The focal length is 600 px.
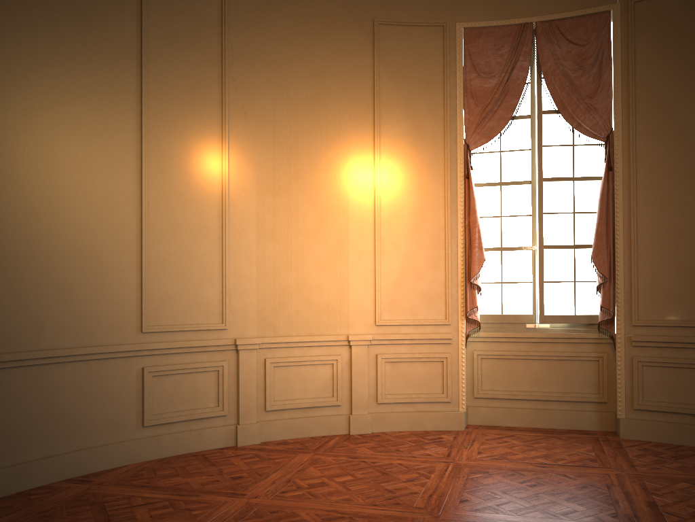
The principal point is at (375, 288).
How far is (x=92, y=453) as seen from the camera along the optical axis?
13.9ft

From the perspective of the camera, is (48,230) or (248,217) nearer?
(48,230)

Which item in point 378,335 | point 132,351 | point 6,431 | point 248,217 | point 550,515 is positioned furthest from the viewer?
point 378,335

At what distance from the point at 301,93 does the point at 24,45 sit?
217cm

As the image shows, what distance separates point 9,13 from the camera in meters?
3.85

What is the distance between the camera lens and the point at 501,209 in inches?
226

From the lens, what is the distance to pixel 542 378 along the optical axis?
5.63 m

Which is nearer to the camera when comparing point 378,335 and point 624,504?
point 624,504

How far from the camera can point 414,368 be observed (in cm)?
555

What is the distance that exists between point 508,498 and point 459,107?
3529mm

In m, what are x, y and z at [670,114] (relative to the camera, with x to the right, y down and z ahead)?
(2.47, -1.45, 5.02)

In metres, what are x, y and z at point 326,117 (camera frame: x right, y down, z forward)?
(-0.44, -1.54, 5.42)

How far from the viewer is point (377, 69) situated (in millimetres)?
5529

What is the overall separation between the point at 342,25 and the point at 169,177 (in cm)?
215

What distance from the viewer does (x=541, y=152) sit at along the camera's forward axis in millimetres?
5534

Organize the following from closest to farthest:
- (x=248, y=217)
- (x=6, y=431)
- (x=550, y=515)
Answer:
(x=550, y=515), (x=6, y=431), (x=248, y=217)

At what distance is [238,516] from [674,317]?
3.77 meters

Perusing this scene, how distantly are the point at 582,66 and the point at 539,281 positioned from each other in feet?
6.33

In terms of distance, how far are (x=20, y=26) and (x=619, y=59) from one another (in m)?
4.62

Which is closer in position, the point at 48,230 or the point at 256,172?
the point at 48,230

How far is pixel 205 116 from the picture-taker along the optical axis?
194 inches

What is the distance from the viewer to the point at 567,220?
18.1ft

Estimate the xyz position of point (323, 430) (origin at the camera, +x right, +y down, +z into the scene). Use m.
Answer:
(-0.46, 1.25, 5.34)
